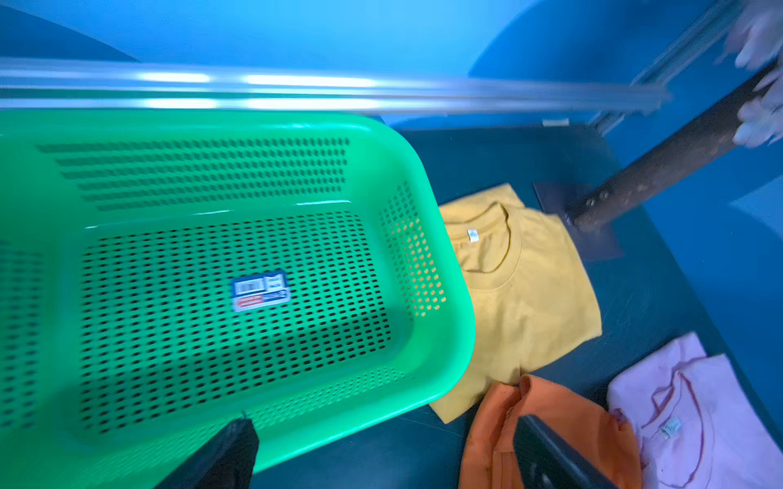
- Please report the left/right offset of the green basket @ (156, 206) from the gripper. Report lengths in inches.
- 9.1 inches to the left, more or less.
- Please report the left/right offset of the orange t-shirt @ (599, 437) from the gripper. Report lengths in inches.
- 9.3 inches to the right, more or less.
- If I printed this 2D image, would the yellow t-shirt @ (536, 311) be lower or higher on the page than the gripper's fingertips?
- The yellow t-shirt @ (536, 311) is higher in the 2D image.
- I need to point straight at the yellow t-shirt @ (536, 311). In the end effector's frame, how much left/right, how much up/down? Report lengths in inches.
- The gripper should go 7.7 inches to the right and 5.4 inches down.
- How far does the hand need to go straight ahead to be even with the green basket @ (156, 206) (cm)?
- Approximately 20.0 centimetres.
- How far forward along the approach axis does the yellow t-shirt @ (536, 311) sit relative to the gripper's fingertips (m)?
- Approximately 0.226 metres.
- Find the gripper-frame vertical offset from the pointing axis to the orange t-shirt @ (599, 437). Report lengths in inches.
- For the arm to point straight at the orange t-shirt @ (599, 437), its up/down shift in the gripper frame is 8.7 inches down.
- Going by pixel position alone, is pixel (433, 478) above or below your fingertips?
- In the photo, pixel (433, 478) is below the fingertips.
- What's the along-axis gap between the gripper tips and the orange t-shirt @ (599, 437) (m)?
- About 0.123 metres along the axis.
